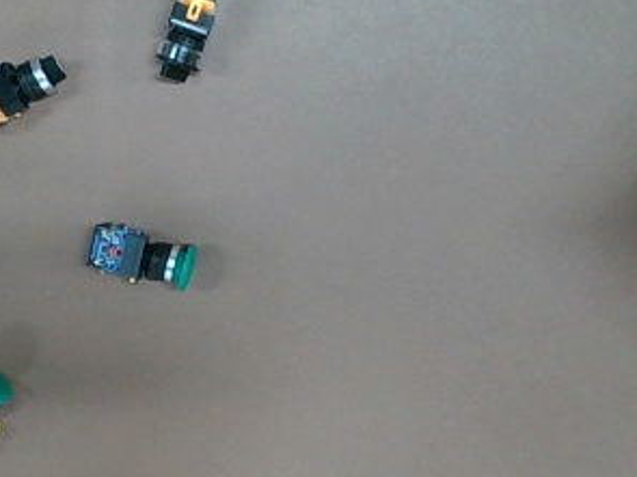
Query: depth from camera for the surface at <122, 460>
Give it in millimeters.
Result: It's 677 mm away.
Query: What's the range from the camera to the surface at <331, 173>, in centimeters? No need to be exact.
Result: 65 cm or so.
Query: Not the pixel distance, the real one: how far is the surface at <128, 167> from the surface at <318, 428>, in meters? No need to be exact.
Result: That's roughly 0.26 m.
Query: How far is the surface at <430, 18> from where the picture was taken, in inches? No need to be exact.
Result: Roughly 25 in from the viewpoint.
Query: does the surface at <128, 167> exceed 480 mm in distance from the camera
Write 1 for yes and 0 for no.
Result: 1
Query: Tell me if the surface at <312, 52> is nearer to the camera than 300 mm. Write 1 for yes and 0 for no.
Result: 0
